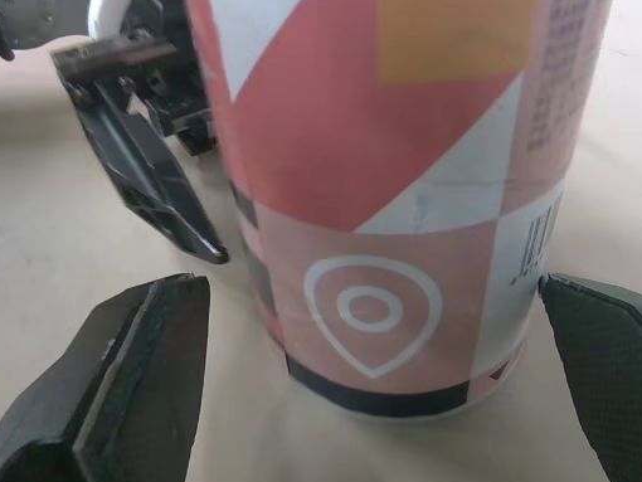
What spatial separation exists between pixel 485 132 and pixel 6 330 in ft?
0.47

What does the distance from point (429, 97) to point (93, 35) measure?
0.15 metres

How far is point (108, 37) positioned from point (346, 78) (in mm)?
128

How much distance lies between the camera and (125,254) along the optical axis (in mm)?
166

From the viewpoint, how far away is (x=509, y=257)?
0.08 m

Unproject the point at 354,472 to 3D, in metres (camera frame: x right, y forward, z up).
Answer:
(0.007, 0.105, -0.050)

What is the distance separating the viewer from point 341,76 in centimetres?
6.2

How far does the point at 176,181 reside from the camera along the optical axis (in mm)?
140

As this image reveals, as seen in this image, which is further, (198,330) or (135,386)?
(198,330)

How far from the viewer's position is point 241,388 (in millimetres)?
122

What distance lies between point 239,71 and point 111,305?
0.04m

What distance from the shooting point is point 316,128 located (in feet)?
0.22

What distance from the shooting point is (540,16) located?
0.06 m

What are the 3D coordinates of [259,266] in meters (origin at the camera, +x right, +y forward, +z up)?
(-0.012, 0.098, -0.005)

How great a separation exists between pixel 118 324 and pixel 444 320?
5.5 cm

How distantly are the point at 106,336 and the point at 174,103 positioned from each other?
0.395 ft

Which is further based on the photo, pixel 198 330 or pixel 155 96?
pixel 155 96

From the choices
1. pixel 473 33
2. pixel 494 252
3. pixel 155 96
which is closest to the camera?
pixel 473 33

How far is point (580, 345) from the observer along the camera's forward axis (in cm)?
8.4

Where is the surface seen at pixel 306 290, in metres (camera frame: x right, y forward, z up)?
(-0.003, 0.091, -0.009)

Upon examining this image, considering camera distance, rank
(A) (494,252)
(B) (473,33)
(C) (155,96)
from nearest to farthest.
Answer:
1. (B) (473,33)
2. (A) (494,252)
3. (C) (155,96)

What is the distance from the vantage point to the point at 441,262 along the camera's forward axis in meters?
0.08

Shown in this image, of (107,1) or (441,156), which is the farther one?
(107,1)
